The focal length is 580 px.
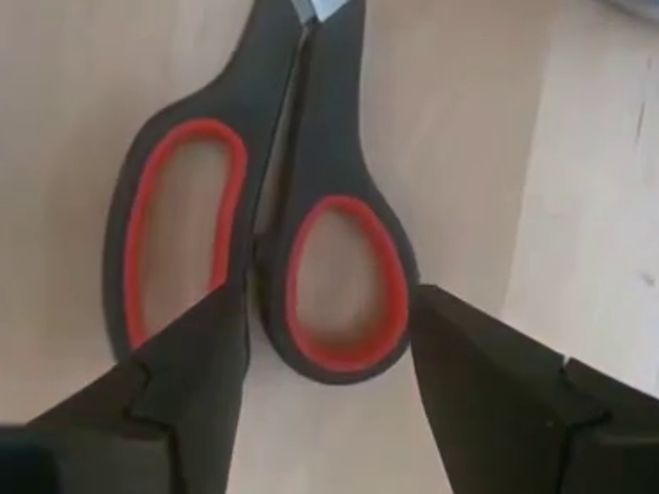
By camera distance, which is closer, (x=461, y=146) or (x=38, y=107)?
(x=38, y=107)

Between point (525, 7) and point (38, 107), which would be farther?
point (525, 7)

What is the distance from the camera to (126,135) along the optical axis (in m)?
0.126

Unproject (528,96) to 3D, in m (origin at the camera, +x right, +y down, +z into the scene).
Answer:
(0.051, -0.039, 0.154)

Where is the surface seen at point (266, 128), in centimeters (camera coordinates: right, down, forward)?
(-1.4, -2.7, 12.7)

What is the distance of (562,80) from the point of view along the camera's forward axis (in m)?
0.156

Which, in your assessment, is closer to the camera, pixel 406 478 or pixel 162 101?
pixel 162 101

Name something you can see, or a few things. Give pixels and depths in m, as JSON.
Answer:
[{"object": "red-handled scissors", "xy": [312, 158], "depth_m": 0.130}]

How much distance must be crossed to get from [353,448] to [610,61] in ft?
0.405

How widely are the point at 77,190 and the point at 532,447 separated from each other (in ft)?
0.342

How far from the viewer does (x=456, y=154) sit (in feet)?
0.494

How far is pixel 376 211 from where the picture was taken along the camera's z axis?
0.138 metres

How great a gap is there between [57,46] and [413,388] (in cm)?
12.2

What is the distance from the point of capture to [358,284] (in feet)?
0.485

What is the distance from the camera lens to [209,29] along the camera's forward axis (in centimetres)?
12.8

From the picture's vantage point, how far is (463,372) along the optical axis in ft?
0.281

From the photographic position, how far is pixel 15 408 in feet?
0.420
